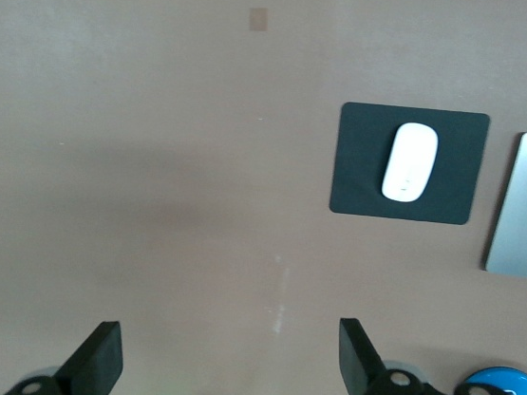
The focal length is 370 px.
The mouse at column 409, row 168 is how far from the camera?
51.8 cm

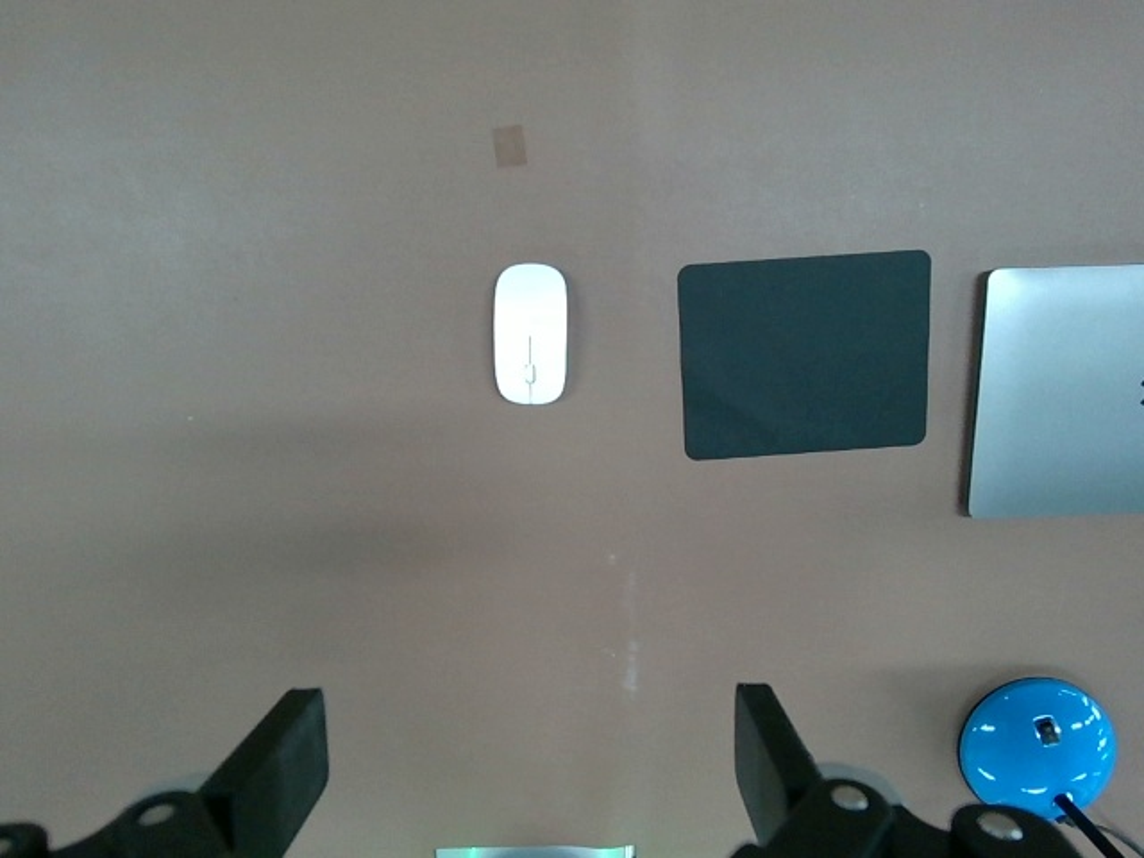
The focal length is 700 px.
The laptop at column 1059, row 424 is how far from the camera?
58.8 cm

